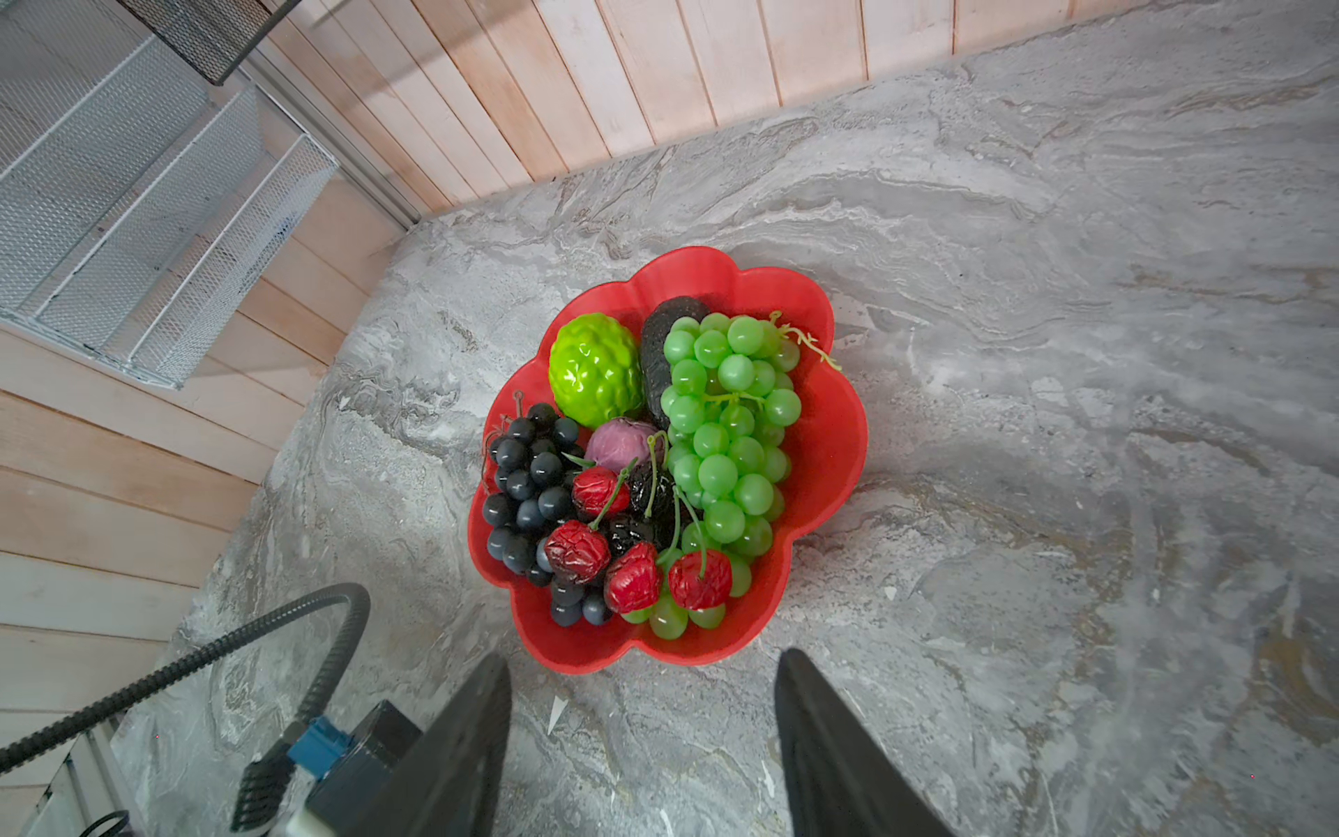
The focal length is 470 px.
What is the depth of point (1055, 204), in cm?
26.8
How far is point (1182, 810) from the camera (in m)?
0.157
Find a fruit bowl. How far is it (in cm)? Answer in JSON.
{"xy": [694, 271], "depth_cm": 32.2}
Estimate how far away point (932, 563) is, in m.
0.220
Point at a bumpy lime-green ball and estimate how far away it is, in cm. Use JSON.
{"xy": [593, 358], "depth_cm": 29.2}
